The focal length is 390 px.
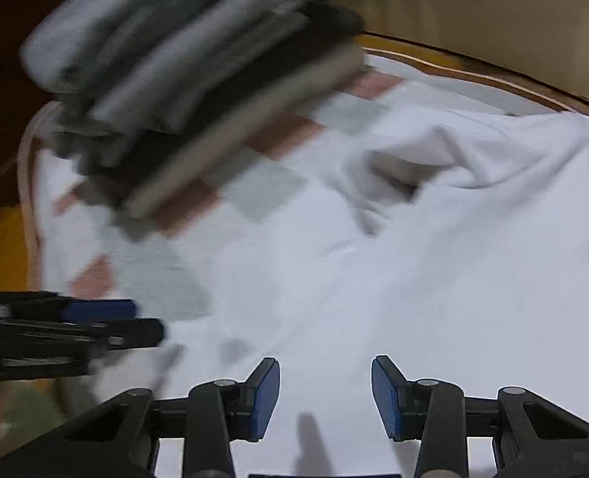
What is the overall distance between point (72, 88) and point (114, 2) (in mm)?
85

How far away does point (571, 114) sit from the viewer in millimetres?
261

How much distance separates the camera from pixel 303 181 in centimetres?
32.7

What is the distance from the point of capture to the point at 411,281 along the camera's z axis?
22.7cm

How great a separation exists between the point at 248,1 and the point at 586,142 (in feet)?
1.03

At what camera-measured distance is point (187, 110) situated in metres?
0.35

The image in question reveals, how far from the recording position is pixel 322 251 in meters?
0.27

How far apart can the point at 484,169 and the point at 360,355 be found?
165mm

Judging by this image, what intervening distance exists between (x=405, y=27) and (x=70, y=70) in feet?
1.32

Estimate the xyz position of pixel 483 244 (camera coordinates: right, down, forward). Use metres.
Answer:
(0.118, 0.002, 0.225)

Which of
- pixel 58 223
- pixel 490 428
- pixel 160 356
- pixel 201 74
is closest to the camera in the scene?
pixel 490 428

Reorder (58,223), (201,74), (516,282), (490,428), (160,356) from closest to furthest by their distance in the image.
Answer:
1. (490,428)
2. (516,282)
3. (160,356)
4. (201,74)
5. (58,223)

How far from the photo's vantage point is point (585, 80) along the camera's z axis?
27.2 cm

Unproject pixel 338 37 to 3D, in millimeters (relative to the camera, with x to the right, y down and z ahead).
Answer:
(45, -231, 401)

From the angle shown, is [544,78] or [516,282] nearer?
[516,282]

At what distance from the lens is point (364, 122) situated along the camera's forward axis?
36.0cm

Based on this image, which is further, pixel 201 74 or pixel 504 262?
pixel 201 74

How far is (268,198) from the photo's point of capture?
329mm

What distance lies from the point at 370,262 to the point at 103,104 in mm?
252

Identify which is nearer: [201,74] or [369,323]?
[369,323]

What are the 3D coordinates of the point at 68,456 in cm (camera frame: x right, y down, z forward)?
(-4.2, 3.8, 5.4)

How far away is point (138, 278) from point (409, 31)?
43.9 cm

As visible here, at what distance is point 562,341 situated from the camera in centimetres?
16.7
